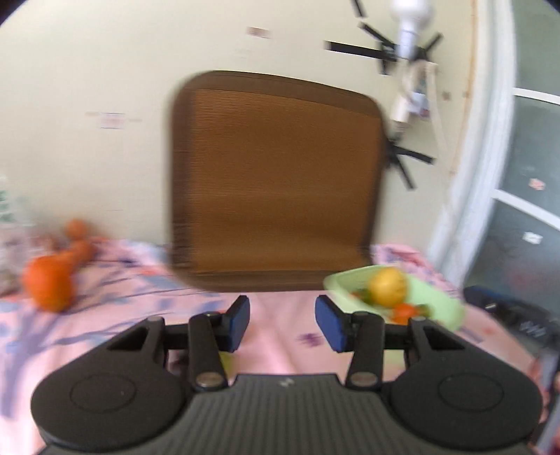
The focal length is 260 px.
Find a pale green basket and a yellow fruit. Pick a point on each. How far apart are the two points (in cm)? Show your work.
Pale green basket: at (448, 310), depth ≈ 34.1 cm
Yellow fruit: at (387, 286), depth ≈ 36.5 cm
Offset in the image plane ≈ 10.8 cm
Depth offset = 36.5 − 34.1 = 2.4 cm
Total distance = √(offset in the image plane² + depth offset²) = √(10.8² + 2.4²) = 11.1 cm
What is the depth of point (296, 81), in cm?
36.6
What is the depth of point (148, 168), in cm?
35.5
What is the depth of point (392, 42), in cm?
38.5
